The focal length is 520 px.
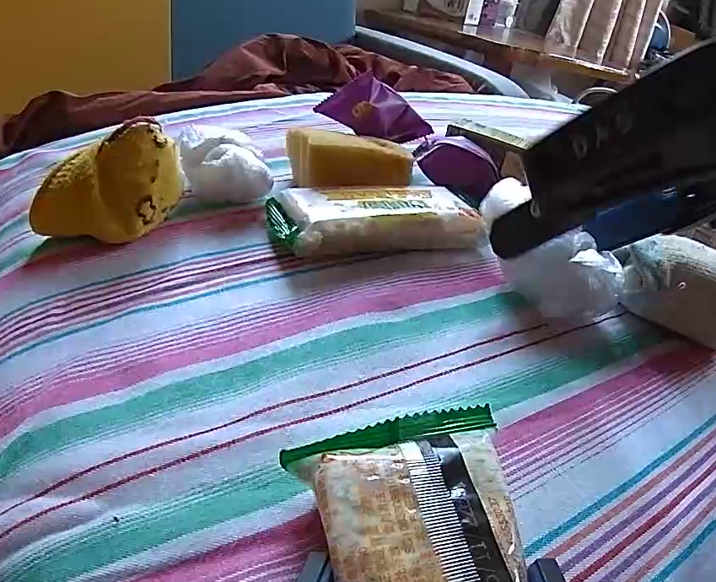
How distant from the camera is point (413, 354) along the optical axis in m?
0.187

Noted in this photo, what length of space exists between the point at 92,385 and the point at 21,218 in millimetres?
174

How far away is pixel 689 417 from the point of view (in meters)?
0.172

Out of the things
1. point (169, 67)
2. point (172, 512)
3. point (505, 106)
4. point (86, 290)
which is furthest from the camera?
point (169, 67)

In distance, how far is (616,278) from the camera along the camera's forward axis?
0.658 feet

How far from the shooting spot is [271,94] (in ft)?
1.626

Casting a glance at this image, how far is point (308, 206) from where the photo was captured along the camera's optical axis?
23.9 cm

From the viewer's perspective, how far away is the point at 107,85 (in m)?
0.795

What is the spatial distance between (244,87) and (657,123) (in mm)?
539

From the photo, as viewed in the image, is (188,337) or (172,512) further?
(188,337)

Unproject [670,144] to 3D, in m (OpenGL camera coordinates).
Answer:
(0.074, 0.042, -0.109)

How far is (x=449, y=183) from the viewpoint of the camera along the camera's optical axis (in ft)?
0.990

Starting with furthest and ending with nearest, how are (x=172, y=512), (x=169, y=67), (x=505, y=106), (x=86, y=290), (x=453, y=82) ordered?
(x=169, y=67) → (x=453, y=82) → (x=505, y=106) → (x=86, y=290) → (x=172, y=512)

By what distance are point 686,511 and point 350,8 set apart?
1.079 m

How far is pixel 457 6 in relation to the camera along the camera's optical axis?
1185 millimetres

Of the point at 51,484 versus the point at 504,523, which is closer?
the point at 504,523

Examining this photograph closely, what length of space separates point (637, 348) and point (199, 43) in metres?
0.913

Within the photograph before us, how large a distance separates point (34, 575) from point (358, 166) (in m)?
0.233

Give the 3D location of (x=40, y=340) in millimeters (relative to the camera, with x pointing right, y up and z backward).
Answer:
(-127, -10, -179)

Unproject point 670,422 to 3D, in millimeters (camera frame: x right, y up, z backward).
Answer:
(120, -45, -168)

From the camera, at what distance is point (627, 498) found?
0.138 m

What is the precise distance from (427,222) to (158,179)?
128 millimetres
